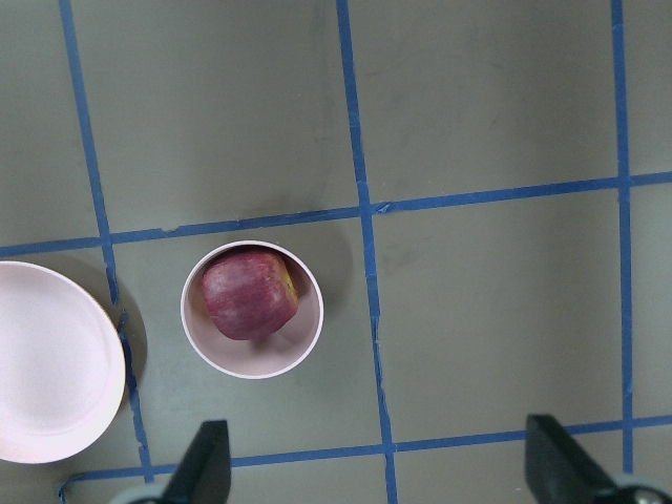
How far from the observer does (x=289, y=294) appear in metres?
0.402

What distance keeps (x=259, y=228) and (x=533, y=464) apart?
0.342 m

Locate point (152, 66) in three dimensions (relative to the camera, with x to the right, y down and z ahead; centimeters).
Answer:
(-16.1, -16.4, 42.5)

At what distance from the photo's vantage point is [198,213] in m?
0.446

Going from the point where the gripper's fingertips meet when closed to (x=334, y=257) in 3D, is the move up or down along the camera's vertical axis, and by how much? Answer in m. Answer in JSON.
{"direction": "up", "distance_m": 0.054}

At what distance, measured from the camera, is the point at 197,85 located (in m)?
0.427

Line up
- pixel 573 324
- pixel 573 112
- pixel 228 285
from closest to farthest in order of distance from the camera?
pixel 228 285 < pixel 573 112 < pixel 573 324

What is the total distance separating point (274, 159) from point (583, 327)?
32.6 centimetres

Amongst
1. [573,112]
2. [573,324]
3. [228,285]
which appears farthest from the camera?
[573,324]

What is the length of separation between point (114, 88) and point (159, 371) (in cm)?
26.4

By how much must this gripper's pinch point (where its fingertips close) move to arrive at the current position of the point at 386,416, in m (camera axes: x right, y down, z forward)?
(0.036, 0.101, 0.315)

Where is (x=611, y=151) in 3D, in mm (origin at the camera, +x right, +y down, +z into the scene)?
(243, -91, 432)

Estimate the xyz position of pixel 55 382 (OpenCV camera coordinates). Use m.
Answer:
(-0.272, 0.124, 0.468)

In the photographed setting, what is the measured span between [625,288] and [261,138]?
1.183ft

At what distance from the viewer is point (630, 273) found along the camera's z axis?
44.9 cm

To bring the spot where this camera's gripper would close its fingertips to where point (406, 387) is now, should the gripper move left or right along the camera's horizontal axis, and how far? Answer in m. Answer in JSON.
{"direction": "right", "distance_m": 0.055}

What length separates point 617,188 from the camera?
43.7cm

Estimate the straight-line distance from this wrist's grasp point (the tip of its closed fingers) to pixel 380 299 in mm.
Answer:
298

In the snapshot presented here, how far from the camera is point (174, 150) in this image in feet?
1.432

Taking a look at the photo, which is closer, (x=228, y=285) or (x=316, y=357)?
(x=228, y=285)

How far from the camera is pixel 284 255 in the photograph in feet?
1.398

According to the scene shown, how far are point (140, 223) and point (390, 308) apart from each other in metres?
0.244

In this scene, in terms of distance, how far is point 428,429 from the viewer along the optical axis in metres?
0.477

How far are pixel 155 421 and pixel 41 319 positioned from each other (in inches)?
5.72

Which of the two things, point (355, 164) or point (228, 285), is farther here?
point (355, 164)

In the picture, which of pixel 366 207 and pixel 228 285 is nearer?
pixel 228 285

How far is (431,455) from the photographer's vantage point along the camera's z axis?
481 mm
